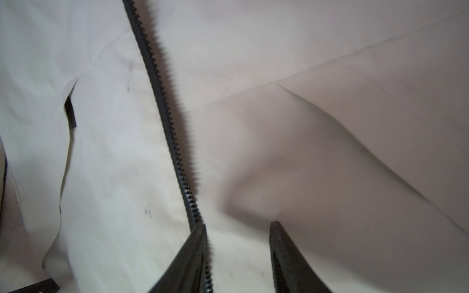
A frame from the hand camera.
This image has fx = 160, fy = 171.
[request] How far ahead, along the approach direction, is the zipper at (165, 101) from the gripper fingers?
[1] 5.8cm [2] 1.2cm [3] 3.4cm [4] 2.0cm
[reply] [1] 5.8cm
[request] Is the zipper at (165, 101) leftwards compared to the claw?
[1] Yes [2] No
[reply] [1] Yes
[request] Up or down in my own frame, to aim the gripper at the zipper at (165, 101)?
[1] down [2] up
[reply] [2] up
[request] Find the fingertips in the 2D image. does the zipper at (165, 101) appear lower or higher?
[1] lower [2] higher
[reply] [2] higher
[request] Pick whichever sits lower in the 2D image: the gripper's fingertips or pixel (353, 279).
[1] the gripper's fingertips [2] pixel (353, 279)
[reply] [2] pixel (353, 279)
